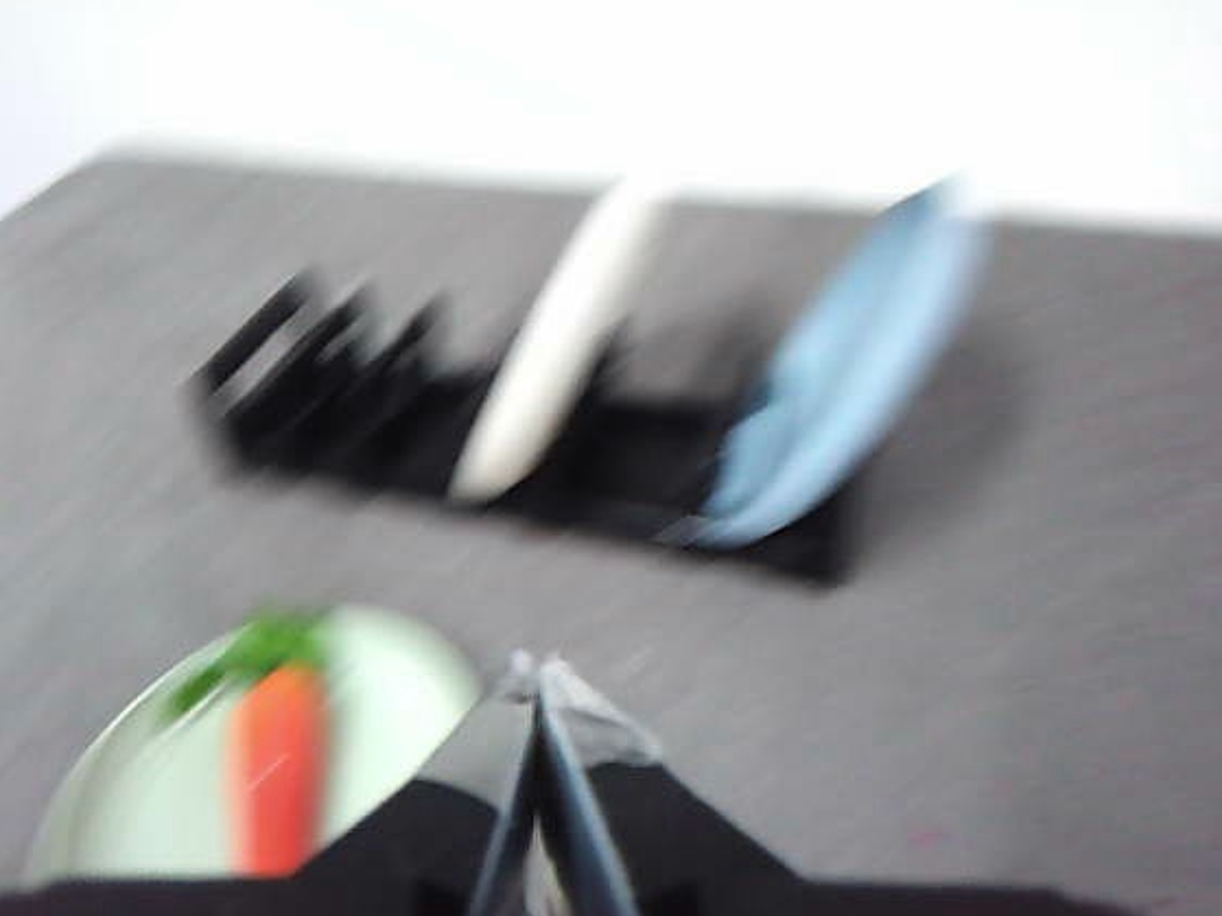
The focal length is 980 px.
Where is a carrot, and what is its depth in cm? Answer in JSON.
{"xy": [276, 746], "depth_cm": 45.6}
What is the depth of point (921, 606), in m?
0.511
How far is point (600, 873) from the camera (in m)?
0.086
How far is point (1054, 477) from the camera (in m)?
0.562
